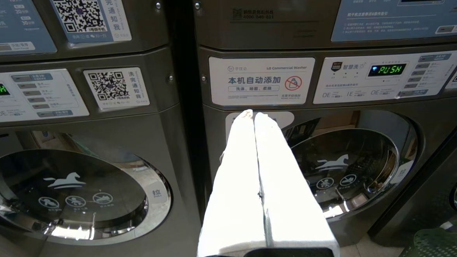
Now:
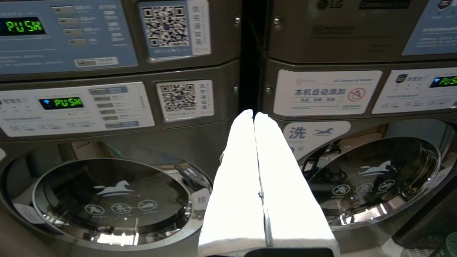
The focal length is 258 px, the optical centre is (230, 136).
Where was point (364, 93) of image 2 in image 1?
[301, 82]
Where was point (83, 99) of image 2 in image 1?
[7, 86]
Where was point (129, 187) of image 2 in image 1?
[80, 179]
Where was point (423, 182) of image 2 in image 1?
[386, 177]
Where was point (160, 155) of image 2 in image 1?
[104, 146]
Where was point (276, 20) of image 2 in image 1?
[196, 4]
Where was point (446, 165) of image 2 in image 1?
[406, 159]
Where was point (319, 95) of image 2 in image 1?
[255, 83]
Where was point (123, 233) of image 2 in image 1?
[80, 227]
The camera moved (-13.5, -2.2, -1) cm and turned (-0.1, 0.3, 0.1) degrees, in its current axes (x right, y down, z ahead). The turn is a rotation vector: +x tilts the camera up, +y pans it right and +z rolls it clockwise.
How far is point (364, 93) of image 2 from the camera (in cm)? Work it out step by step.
In image 1: (301, 82)
Lens distortion: small
Corrected for the turn = (301, 82) rotated by (0.1, -0.3, -0.1) degrees = (299, 81)
Parallax in x = 299 − 364 = -65 px
Pixels from centre = 299 − 230 = 69 px
Depth = (focal length × move right − pixels from centre × move ahead) ÷ parallax = (258 × (-13.5) − 69 × (-1)) ÷ (-65) = (-3483 − (-69)) ÷ (-65) = -3414 ÷ (-65) = 52.5 cm
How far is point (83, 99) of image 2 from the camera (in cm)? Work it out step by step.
In image 1: (7, 86)
Lens distortion: small
Corrected for the turn = (7, 86) rotated by (0.1, -0.3, -0.1) degrees = (4, 86)
Parallax in x = 4 − 83 = -79 px
Pixels from centre = 4 − 230 = -226 px
Depth = (focal length × move right − pixels from centre × move ahead) ÷ parallax = (258 × (-13.5) − (-226) × (-1)) ÷ (-79) = (-3483 − 226) ÷ (-79) = -3709 ÷ (-79) = 46.9 cm
